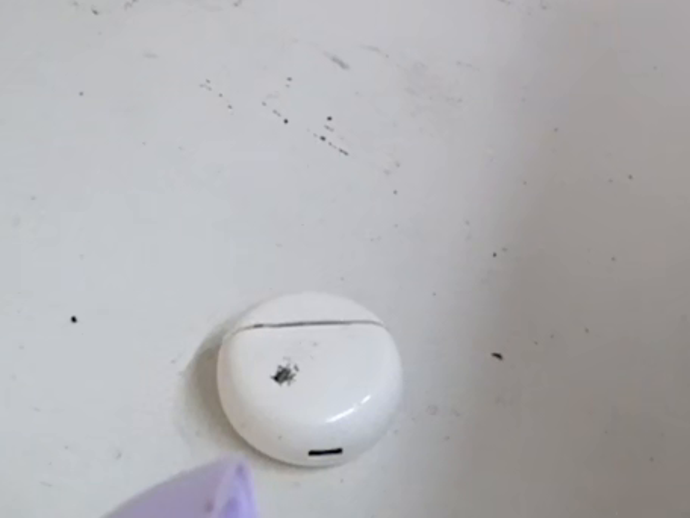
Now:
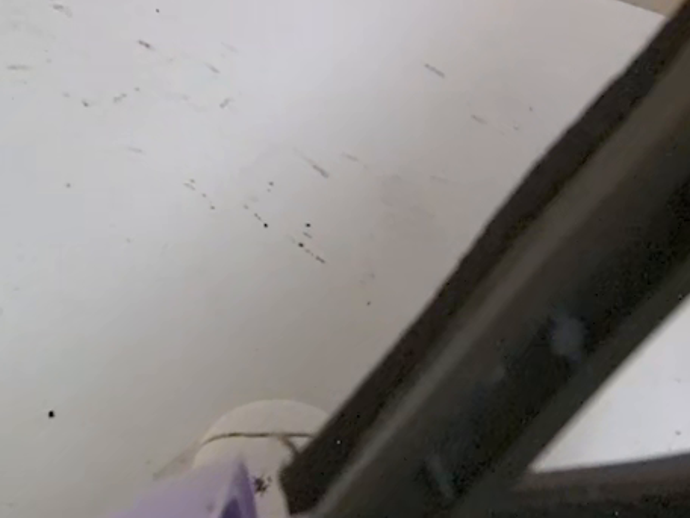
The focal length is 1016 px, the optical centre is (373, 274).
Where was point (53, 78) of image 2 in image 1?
out of view
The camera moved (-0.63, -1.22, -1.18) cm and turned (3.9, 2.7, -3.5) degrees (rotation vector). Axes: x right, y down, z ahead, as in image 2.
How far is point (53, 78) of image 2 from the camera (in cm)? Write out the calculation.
Match in image 1: out of view, so can't triangulate
Depth ≈ 43.2 cm
